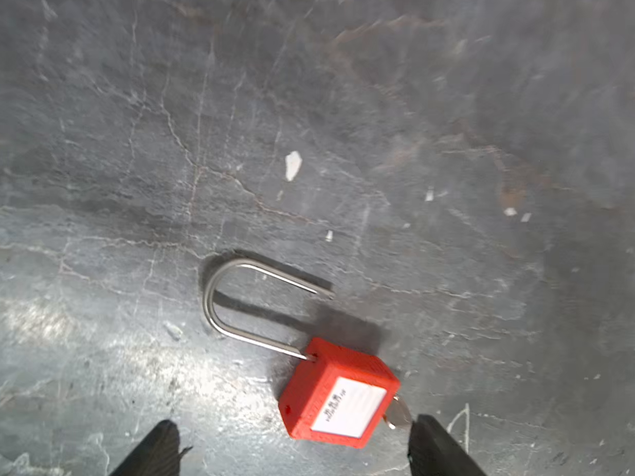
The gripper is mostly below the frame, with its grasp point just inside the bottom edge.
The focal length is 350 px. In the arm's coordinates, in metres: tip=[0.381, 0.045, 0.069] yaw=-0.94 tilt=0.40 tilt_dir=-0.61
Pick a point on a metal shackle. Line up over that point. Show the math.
Metal shackle: at (209, 299)
Where the gripper would land: (238, 324)
Offset right in the image ~ -0.011 m
Offset up in the image ~ 0.013 m
Image right, in the arm's axes = (cos(yaw), sin(yaw)) = (cos(-0.94), sin(-0.94)) = (0.590, -0.808)
Image up, in the arm's axes = (-sin(yaw), cos(yaw)) = (0.808, 0.590)
Move = offset right * image right + offset up * image up = -0.011 * (0.590, -0.808) + 0.013 * (0.808, 0.590) = (0.004, 0.017) m
Target = tip + move = (0.381, 0.045) + (0.004, 0.017) = (0.385, 0.062) m
Length of the move = sqrt(0.004**2 + 0.017**2) = 0.017 m
Lined up before moving (within 0.02 m)? 0.017 < 0.02, so yes
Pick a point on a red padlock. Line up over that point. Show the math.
Red padlock: at (328, 393)
Where the gripper would land: (238, 324)
Offset right in the image ~ 0.034 m
Offset up in the image ~ -0.030 m
Image right, in the arm's axes = (cos(yaw), sin(yaw)) = (cos(-0.94), sin(-0.94)) = (0.590, -0.808)
Image up, in the arm's axes = (-sin(yaw), cos(yaw)) = (0.808, 0.590)
Move = offset right * image right + offset up * image up = 0.034 * (0.590, -0.808) + (-0.030) * (0.808, 0.590) = (-0.004, -0.045) m
Target = tip + move = (0.381, 0.045) + (-0.004, -0.045) = (0.377, 0.000) m
Length of the move = sqrt((-0.004)**2 + (-0.045)**2) = 0.045 m
Lined up before moving (within 0.02 m)? 0.045 >= 0.02, so no
